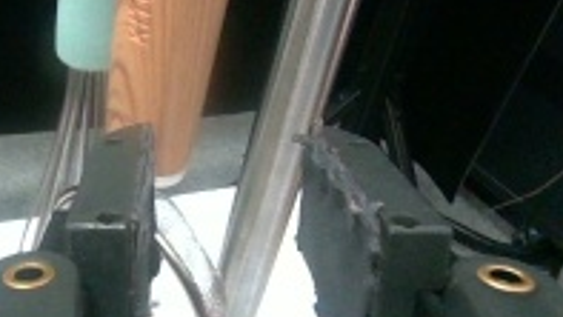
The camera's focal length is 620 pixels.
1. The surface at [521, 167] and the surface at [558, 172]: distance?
about 9.3 cm
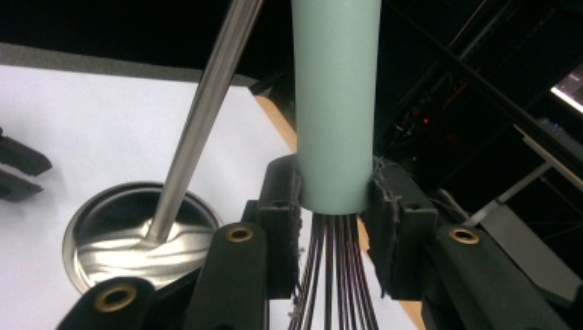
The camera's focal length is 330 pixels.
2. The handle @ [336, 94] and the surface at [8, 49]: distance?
about 146.2 cm
